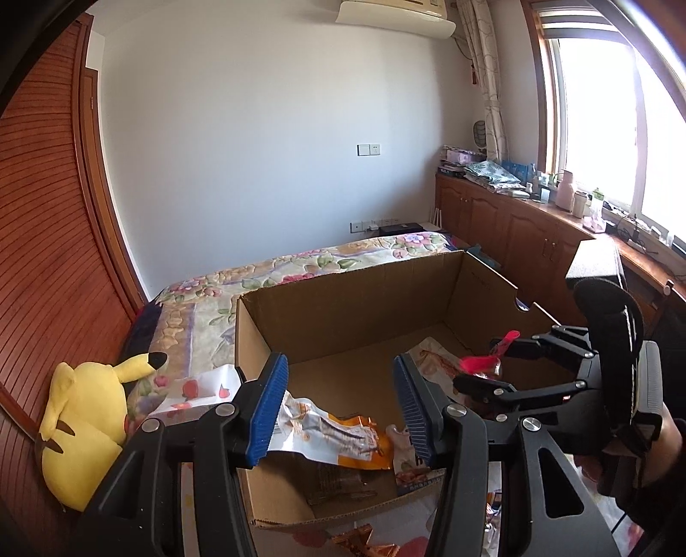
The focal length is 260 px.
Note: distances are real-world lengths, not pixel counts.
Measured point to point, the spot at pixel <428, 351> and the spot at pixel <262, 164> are 52.7 inches apart.
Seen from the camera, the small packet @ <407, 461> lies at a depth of 7.6 inches.
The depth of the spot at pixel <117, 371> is 14.5 inches.
